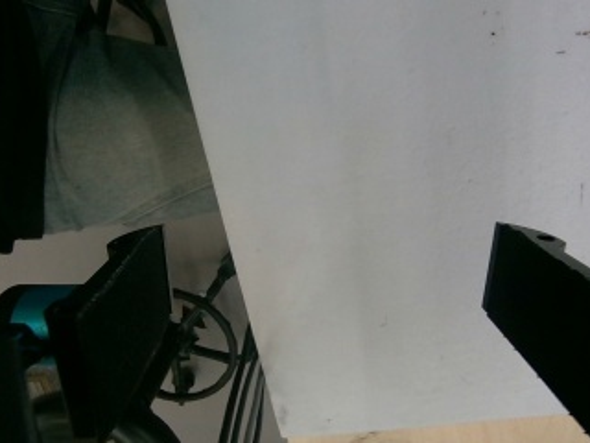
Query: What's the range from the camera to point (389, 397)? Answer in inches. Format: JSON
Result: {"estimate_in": 12.8}
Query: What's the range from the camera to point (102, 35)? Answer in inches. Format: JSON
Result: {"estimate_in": 15.0}
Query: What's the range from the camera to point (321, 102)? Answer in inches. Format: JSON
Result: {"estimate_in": 10.0}
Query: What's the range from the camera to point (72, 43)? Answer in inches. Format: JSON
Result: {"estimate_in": 14.4}
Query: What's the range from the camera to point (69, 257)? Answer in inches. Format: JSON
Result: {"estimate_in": 39.1}
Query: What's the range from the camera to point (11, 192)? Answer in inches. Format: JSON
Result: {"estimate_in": 13.4}
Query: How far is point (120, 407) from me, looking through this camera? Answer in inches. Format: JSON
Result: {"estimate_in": 3.0}
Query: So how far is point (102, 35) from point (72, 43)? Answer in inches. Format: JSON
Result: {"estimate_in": 1.1}
